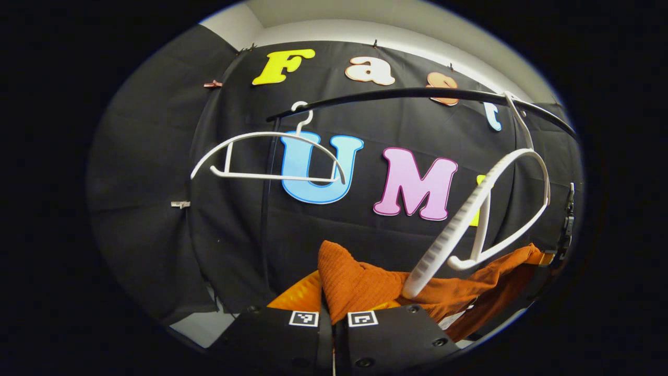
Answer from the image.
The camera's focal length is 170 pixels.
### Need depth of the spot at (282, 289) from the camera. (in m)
0.723

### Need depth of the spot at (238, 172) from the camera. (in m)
0.641

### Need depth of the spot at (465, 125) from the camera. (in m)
0.566

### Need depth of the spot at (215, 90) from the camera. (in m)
0.578

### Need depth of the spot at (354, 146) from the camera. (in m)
0.607

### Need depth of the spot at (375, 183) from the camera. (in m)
0.618

